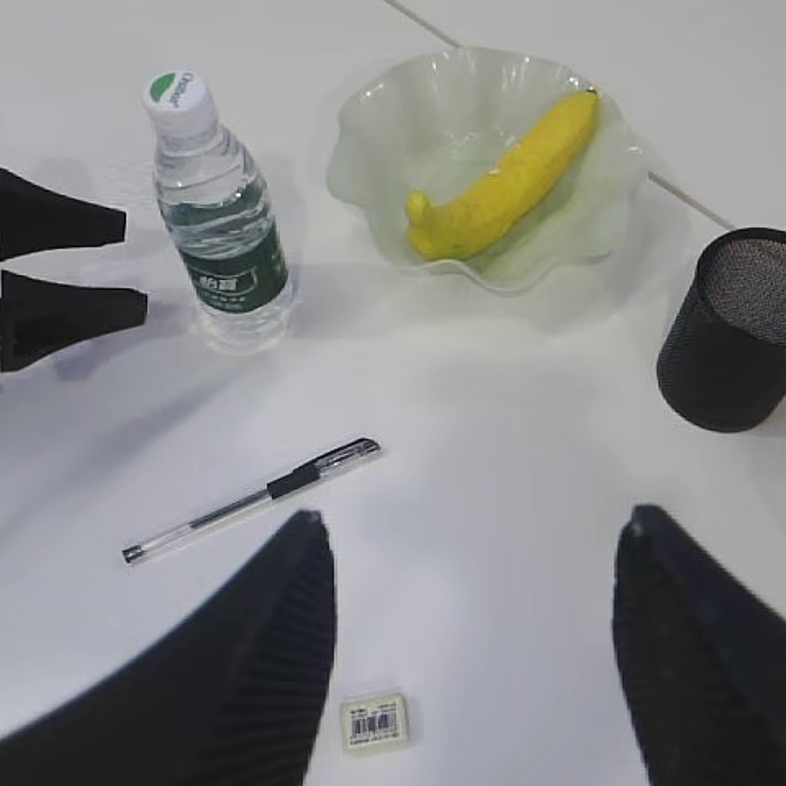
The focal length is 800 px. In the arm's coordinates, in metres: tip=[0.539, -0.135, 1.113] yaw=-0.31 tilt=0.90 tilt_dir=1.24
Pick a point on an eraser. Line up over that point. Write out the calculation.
Eraser: at (375, 721)
Where the gripper would land: (440, 705)
Error right in the picture ~ -0.032 m
Error up in the picture ~ -0.007 m
Picture right, in the arm's axes = (cos(yaw), sin(yaw)) = (cos(-0.31), sin(-0.31)) = (0.952, -0.305)
Picture up, in the arm's axes = (-sin(yaw), cos(yaw)) = (0.305, 0.952)
Move = error right * picture right + error up * picture up = -0.032 * (0.952, -0.305) + (-0.007) * (0.305, 0.952) = (-0.033, 0.003) m
Target = tip + move = (0.539, -0.135) + (-0.033, 0.003) = (0.506, -0.132) m
Length of the move = sqrt((-0.033)**2 + 0.003**2) = 0.033 m
Lined up before the move (within 0.02 m)? 0.033 >= 0.02, so no
